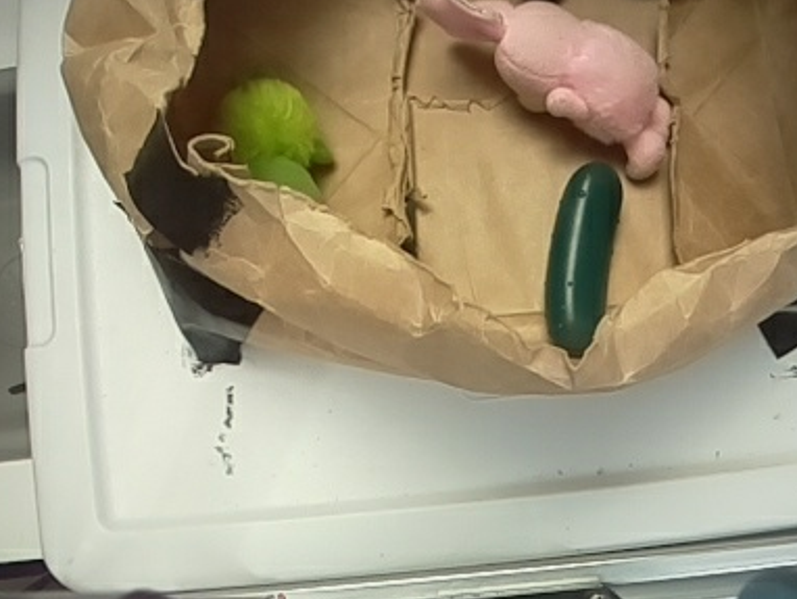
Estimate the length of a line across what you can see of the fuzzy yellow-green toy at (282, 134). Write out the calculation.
Physical size ≈ 4.4 cm
Edges: (221, 113), (329, 150)
Size in the image = √((329 − 221)² + (150 − 113)²) = 114 px
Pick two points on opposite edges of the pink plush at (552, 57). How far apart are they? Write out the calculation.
Physical size ≈ 3.6 cm
Edges: (523, 104), (579, 18)
Size in the image = √((579 − 523)² + (104 − 18)²) = 103 px
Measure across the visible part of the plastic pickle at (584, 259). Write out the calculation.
Physical size ≈ 2.4 cm
Edges: (550, 254), (610, 263)
Size in the image = √((610 − 550)² + (263 − 254)²) = 61 px
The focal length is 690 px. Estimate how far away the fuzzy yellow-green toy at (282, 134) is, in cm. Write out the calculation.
Depth = focal length × physical size / size in the image = 690 × 4.4 / 114 = 26.6 cm
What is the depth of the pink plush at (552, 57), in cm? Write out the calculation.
Depth = focal length × physical size / size in the image = 690 × 3.6 / 103 = 24.1 cm
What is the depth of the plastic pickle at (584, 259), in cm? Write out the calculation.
Depth = focal length × physical size / size in the image = 690 × 2.4 / 61 = 27.1 cm
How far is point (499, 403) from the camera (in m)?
0.281
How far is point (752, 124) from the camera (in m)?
0.284
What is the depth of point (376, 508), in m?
0.281
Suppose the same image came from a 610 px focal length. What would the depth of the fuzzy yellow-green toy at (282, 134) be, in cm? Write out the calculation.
Depth = focal length × physical size / size in the image = 610 × 4.4 / 114 = 23.5 cm
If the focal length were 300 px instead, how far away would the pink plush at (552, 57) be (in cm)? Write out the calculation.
Depth = focal length × physical size / size in the image = 300 × 3.6 / 103 = 10.5 cm
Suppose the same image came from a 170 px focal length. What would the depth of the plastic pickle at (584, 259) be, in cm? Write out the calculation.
Depth = focal length × physical size / size in the image = 170 × 2.4 / 61 = 6.7 cm
